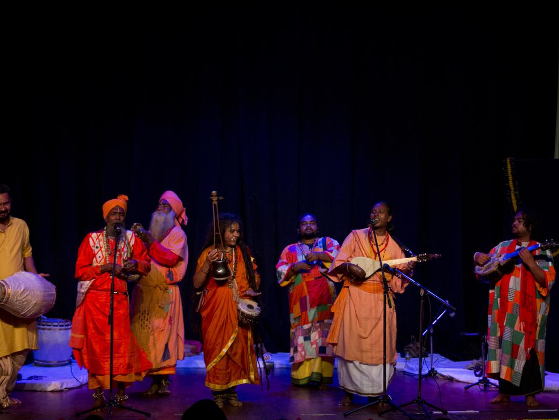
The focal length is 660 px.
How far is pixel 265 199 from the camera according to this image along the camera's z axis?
31.1ft

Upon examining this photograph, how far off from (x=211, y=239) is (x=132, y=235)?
787 mm

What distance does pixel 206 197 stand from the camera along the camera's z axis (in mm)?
9354

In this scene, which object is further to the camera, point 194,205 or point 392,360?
point 194,205

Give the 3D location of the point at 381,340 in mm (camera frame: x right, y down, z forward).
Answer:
(988, 1266, 6429)

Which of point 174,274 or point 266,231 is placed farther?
point 266,231

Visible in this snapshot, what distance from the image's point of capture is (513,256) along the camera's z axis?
6.65m

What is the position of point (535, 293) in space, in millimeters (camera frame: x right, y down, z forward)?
(2594, 842, 6747)

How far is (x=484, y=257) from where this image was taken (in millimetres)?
6893

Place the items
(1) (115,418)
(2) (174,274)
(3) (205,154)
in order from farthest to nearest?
(3) (205,154)
(2) (174,274)
(1) (115,418)

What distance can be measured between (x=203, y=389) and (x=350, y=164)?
12.9 ft

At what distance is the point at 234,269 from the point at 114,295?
3.80ft

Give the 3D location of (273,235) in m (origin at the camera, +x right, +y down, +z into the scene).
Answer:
(-0.08, 0.36, 9.50)

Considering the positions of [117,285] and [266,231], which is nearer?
[117,285]

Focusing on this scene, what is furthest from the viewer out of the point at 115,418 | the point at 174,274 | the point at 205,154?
the point at 205,154

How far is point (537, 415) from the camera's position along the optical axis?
20.7 ft

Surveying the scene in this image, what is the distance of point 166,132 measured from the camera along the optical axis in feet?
31.1

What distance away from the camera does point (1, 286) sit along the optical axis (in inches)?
235

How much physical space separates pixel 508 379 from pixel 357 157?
4.02m

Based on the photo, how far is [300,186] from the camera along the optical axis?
31.6 ft

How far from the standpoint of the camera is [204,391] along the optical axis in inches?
285

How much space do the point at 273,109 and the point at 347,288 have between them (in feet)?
12.4

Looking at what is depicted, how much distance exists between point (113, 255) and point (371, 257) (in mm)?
2526
